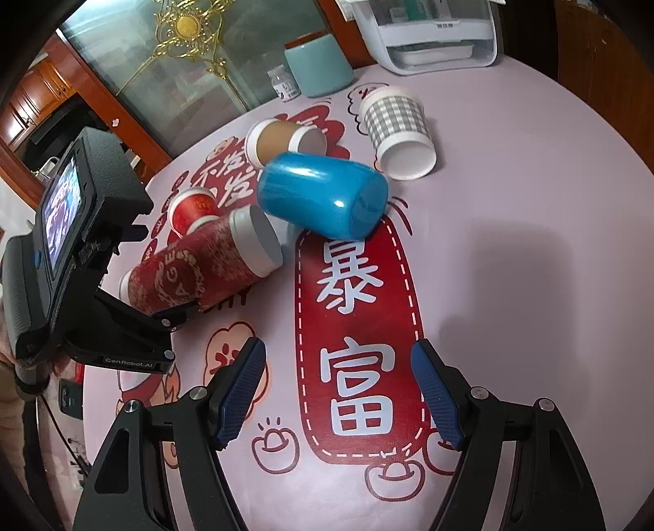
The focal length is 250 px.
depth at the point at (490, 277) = 6.4 inches
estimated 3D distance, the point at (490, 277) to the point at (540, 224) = 3.1 inches
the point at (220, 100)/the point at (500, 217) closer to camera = the point at (500, 217)
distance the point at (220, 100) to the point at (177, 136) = 7.6 inches
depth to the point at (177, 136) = 22.6 inches
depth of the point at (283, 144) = 9.9 inches
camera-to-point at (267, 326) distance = 8.3 inches
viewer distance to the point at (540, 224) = 6.4 inches
